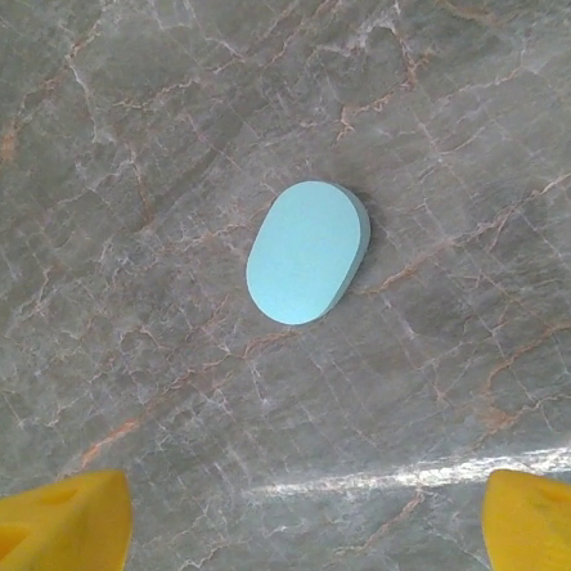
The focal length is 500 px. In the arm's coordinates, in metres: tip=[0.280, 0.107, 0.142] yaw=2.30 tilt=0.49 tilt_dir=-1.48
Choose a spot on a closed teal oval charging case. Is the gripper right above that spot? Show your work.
Closed teal oval charging case: pixel (306, 252)
Spot straight below the gripper: (426, 340)
Offset right in the image ≈ -0.043 m
Offset up in the image ≈ 0.037 m
Image right, in the arm's axes = (cos(yaw), sin(yaw)) = (cos(2.30), sin(2.30)) = (-0.666, 0.746)
Image up, in the arm's axes = (-sin(yaw), cos(yaw)) = (-0.746, -0.666)
Move = offset right · image right + offset up · image up = -0.043 · (-0.666, 0.746) + 0.037 · (-0.746, -0.666) = (0.001, -0.057) m
New position = tip + move = (0.280, 0.107) + (0.001, -0.057) = (0.281, 0.050) m
Distance to move = √(0.001² + (-0.057)²) = 0.057 m
Lined up (within 0.02 m)? 0.057 ≥ 0.02, so no
